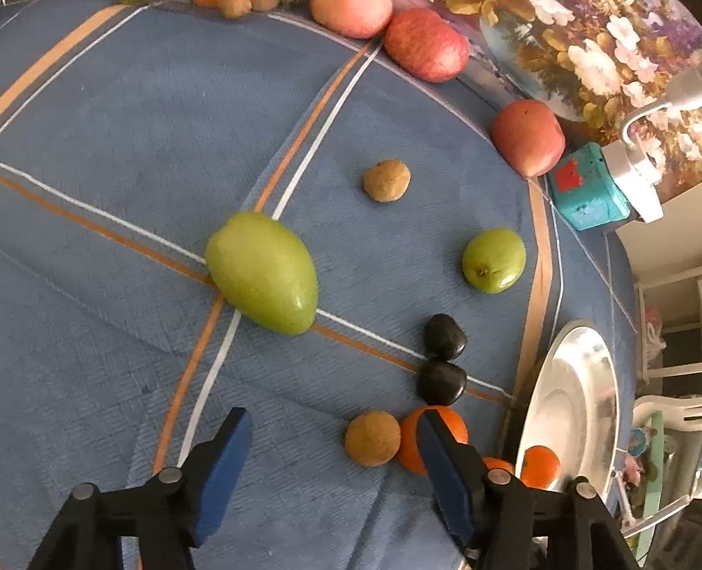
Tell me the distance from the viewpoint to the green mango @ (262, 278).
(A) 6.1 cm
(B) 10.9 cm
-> B
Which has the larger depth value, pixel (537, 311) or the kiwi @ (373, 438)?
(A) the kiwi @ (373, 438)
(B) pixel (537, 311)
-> B
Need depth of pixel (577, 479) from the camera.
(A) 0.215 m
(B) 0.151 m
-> A
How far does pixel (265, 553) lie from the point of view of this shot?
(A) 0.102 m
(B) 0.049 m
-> A
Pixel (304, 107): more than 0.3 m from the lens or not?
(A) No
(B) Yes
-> A
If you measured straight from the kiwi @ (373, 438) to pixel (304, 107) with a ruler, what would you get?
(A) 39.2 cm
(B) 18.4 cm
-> B
